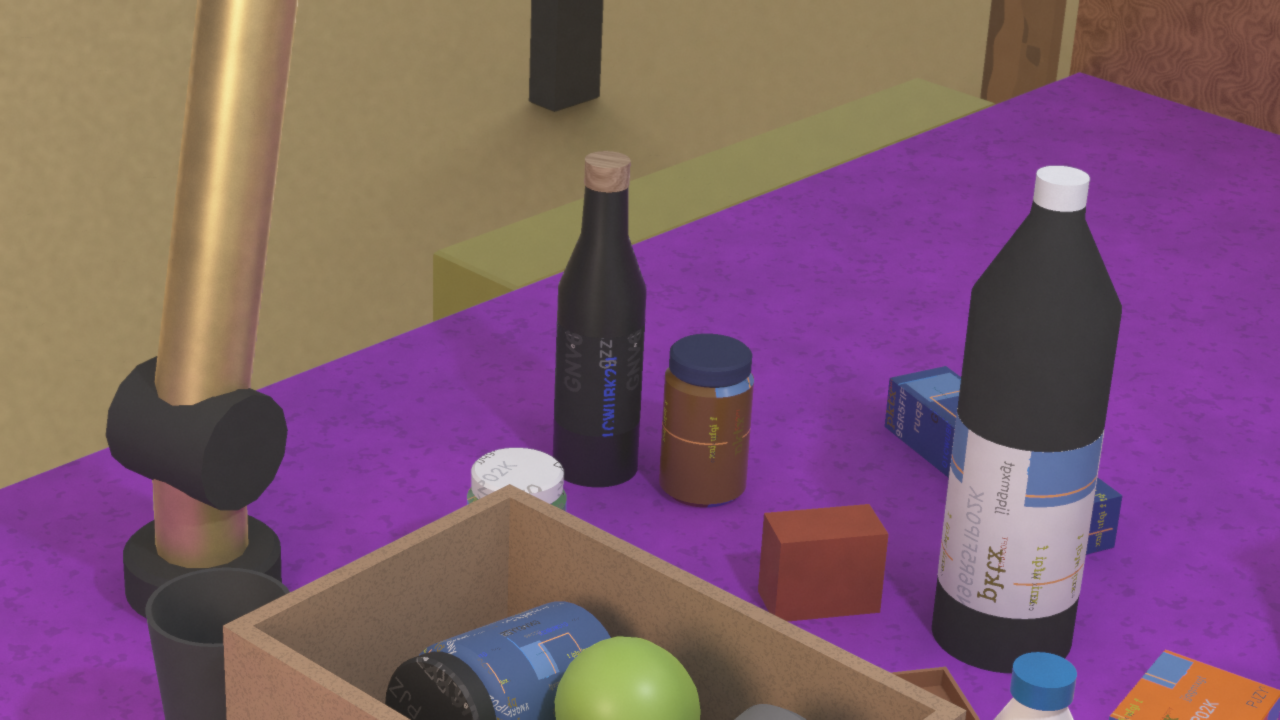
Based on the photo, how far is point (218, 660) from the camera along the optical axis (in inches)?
48.77

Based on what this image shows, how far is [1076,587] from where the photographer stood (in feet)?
4.732

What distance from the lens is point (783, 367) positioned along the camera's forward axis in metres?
1.808

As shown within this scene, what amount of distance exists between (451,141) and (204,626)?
3264 millimetres

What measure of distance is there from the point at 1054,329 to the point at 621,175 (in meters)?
0.336

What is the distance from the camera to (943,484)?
1655mm

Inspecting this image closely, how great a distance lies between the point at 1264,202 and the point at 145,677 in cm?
119.1

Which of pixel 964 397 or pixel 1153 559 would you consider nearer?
pixel 964 397

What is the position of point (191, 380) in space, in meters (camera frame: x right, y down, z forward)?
(-0.266, 0.012, 1.399)

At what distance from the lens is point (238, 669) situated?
3.780 ft

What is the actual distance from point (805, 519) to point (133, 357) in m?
2.340

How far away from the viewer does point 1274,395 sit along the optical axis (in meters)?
1.803

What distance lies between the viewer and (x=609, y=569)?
1237 mm

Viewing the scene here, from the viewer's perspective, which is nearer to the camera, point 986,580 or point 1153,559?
point 986,580

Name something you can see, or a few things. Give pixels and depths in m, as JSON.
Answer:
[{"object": "block", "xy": [822, 562], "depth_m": 1.474}]

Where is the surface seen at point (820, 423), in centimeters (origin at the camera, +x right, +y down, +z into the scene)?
(13.2, 4.7, 172.9)

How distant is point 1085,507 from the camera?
1.413 m

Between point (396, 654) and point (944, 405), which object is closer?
point (396, 654)
